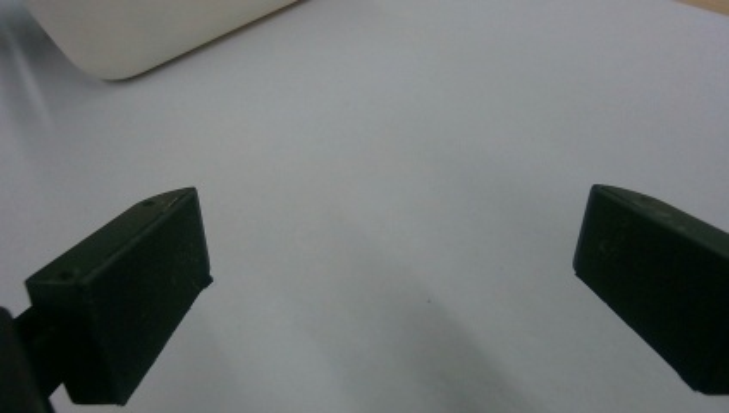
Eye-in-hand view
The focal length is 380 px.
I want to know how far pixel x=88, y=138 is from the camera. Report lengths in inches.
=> 9.4 inches.
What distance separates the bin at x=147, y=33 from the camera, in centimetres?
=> 25.6 centimetres.
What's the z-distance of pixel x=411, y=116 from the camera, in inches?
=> 8.9 inches.
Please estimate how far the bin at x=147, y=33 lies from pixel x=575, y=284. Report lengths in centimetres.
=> 29.9 centimetres.
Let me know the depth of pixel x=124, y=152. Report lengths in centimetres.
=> 22.8 centimetres.
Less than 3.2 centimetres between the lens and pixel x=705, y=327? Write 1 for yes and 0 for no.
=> 0
